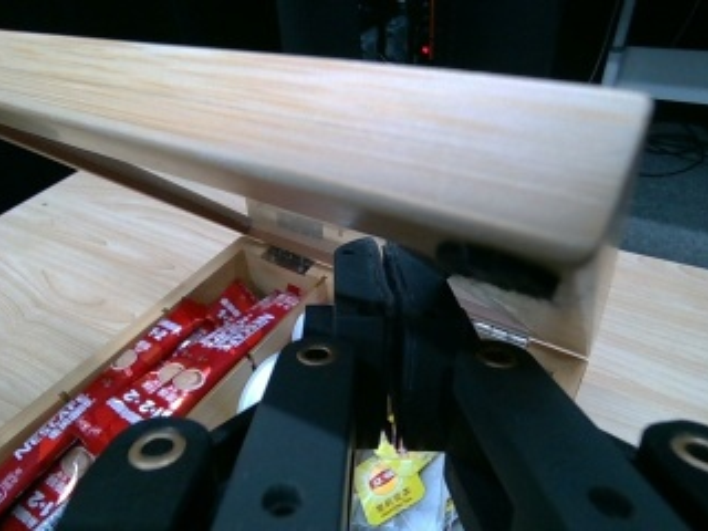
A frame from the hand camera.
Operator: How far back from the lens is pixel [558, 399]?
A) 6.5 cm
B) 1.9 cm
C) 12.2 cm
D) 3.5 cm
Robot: A
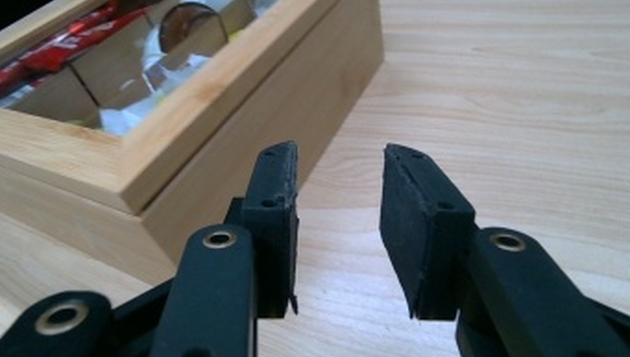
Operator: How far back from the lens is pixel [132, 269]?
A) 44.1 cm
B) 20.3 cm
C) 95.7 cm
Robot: B
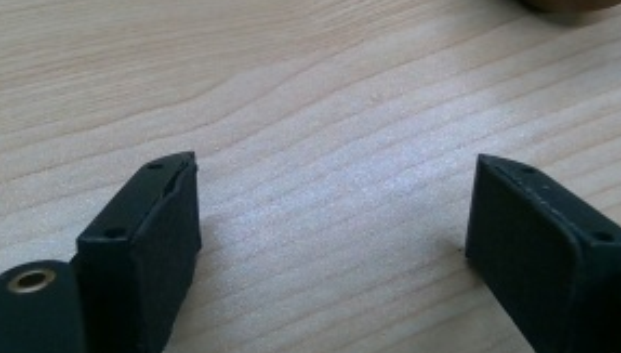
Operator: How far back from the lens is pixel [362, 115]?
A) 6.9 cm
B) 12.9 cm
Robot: B
